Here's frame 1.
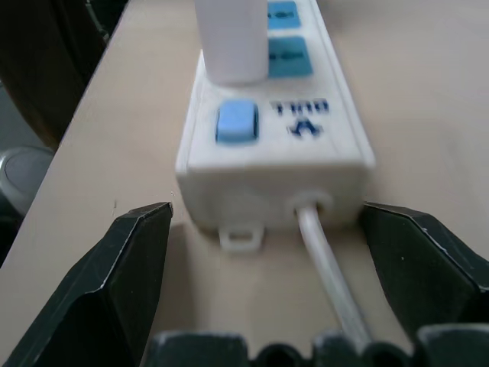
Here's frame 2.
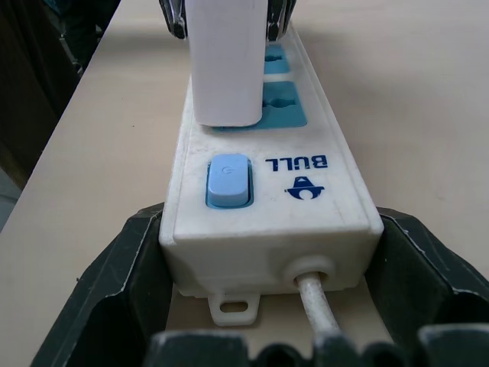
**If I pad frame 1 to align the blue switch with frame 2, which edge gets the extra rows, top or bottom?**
top

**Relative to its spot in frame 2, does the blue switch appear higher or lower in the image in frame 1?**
higher

